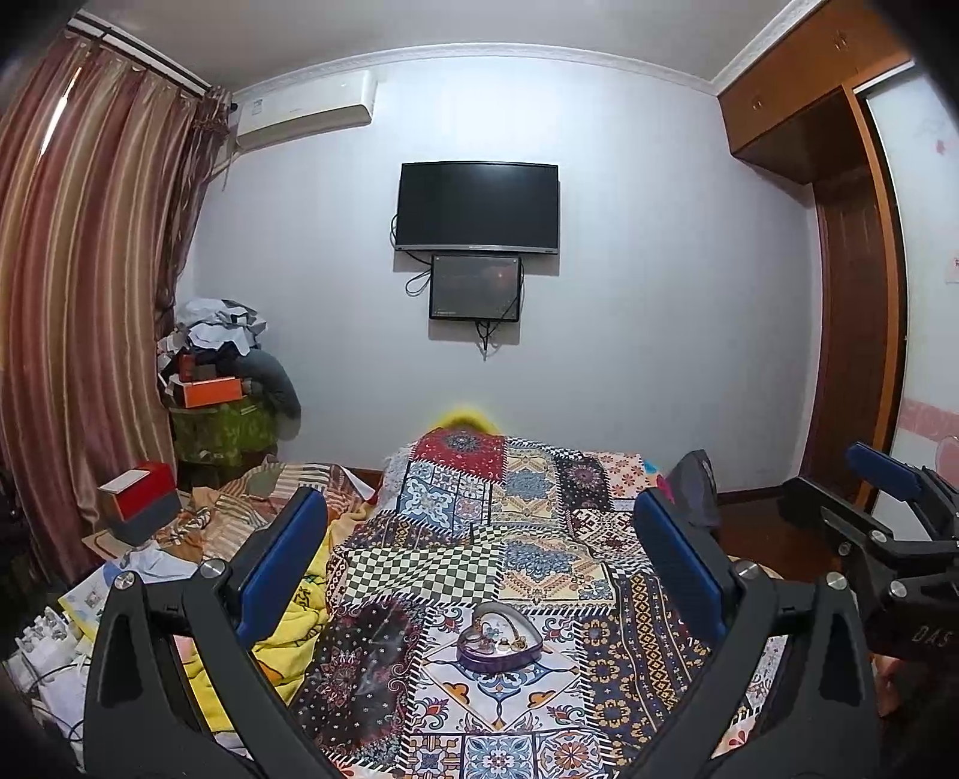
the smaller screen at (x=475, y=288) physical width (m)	0.39
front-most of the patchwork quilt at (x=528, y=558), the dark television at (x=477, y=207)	patchwork quilt
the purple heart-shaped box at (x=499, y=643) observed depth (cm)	36
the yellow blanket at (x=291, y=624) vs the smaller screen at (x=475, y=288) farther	smaller screen
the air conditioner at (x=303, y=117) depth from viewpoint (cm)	139
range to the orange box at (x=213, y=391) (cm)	128
